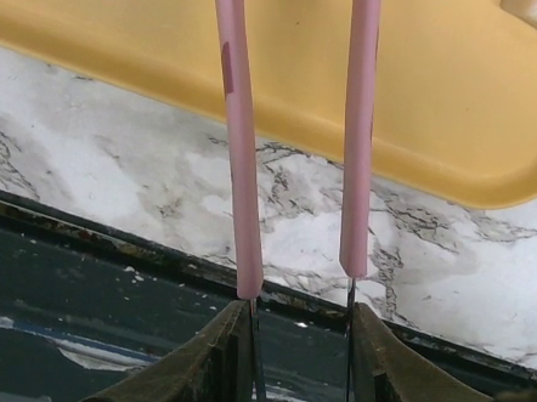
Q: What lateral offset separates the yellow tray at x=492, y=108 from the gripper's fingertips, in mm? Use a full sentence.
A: The lateral shift required before the jaws line up with the yellow tray at x=492, y=108 is 73 mm to the right.
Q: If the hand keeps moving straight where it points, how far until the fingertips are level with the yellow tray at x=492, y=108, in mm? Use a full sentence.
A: Measured along the approach axis, the fingertips are short of the yellow tray at x=492, y=108 by 79 mm.
